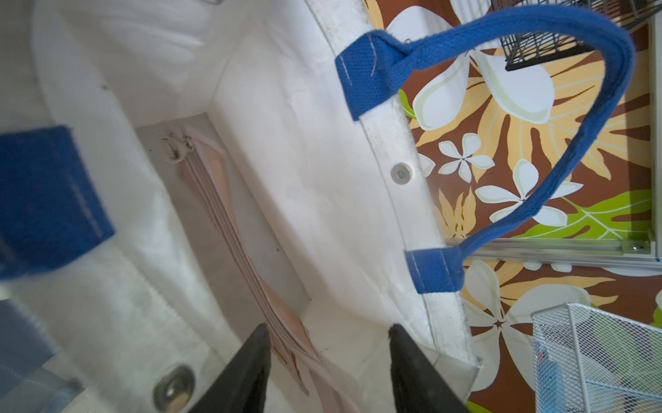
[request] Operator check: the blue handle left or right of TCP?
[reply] Right.
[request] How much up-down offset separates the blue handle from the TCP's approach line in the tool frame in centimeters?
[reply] Up: 9.6 cm.
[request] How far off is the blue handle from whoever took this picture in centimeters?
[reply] About 13.9 cm.
